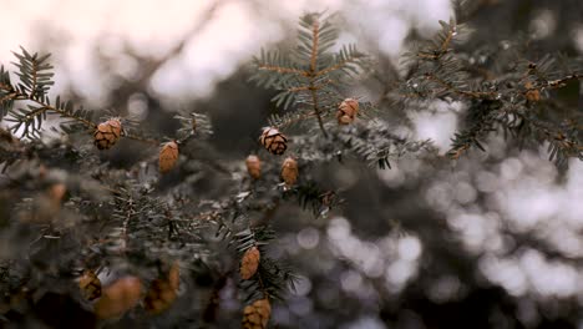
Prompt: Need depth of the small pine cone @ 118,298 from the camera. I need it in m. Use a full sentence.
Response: The distance from the camera to the small pine cone @ 118,298 is 0.270 m.

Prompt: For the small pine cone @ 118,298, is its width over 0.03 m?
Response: no

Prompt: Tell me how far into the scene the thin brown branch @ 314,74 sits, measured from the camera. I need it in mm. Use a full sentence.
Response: The distance from the camera to the thin brown branch @ 314,74 is 358 mm.

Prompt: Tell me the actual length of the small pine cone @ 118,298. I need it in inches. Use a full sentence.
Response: Measured along its longest side, the small pine cone @ 118,298 is about 0.9 in.

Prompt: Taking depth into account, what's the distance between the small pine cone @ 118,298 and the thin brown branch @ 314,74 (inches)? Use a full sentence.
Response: A string stretched from the small pine cone @ 118,298 to the thin brown branch @ 314,74 would measure 6.3 in.

